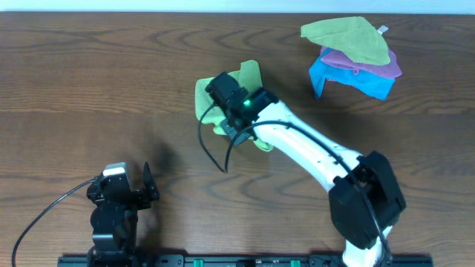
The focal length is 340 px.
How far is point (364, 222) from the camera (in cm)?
45.8
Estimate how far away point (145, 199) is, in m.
0.711
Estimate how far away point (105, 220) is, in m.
0.579
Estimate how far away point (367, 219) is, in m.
0.460
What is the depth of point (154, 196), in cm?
74.7
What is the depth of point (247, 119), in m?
0.559
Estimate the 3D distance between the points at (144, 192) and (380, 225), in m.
0.449
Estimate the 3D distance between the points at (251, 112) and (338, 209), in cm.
20.9
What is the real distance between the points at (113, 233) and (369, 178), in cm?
42.1
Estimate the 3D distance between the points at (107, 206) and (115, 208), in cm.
1.5
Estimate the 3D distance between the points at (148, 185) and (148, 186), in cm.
0.3
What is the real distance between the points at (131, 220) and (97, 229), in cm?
10.4
